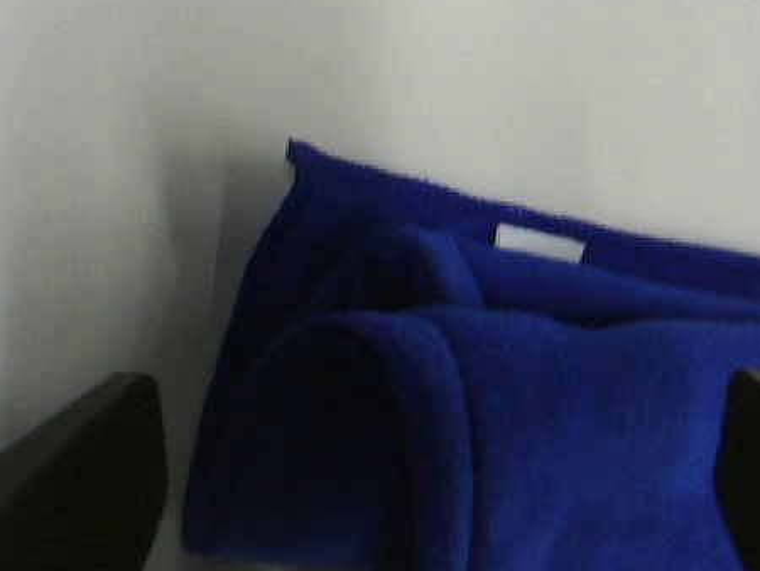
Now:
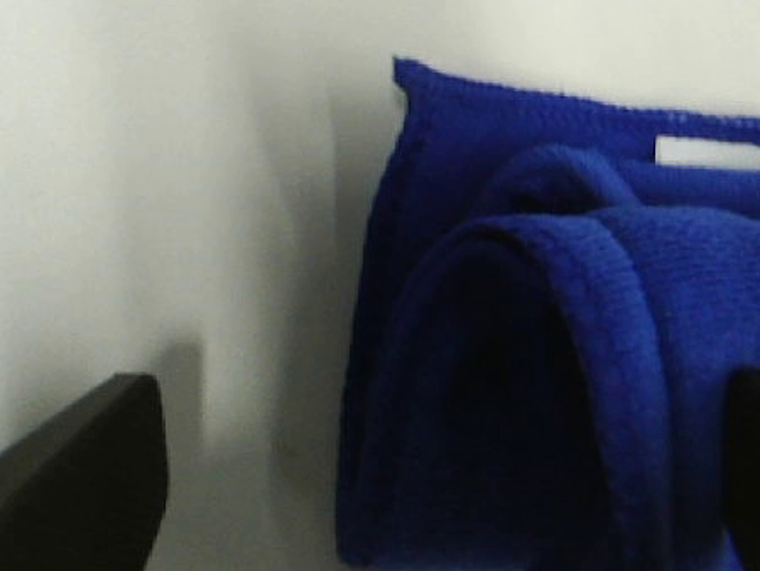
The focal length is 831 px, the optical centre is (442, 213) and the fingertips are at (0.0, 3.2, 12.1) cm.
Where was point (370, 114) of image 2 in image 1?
[261, 175]
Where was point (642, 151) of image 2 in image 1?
[485, 234]
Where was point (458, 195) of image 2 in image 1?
[326, 250]
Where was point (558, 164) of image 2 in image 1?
[411, 244]
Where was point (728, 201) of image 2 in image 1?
[544, 292]
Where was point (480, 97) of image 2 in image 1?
[358, 176]
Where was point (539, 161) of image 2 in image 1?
[397, 237]
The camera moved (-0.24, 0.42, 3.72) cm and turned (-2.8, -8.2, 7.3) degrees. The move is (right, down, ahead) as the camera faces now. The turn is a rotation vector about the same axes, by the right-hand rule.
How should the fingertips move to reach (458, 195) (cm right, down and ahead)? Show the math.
Match in image 1: (326, 250)
Lens distortion: small
Without the rotation = (326, 250) rotated by (2.8, 8.2, -7.3) degrees = (448, 216)
Parallax in y = 216 - 195 = 21 px
Pixels from centre = 216 - 213 = 3 px
Depth = (focal length × move down - pixels from centre × move ahead) / parallax = (831 × 0.42 - 3 × 3.72) / 21 = (349.02 - 11.16) / 21 = 337.86 / 21 = 16.1 cm
Right of the camera = (x - centre x) × depth / focal length = (458 - 442) × 16.1 / 831 = 0.3 cm
Down from the camera = (y - centre y) × depth / focal length = (195 - 213) × 16.1 / 831 = -0.3 cm
From the fingertips = (right, down, depth) - fingertips = (0.3, -0.3, 16.1) - (0.0, 3.2, 12.1) = (0.3, -3.5, 4.0) cm
Would the fingertips close on that exact spot? no
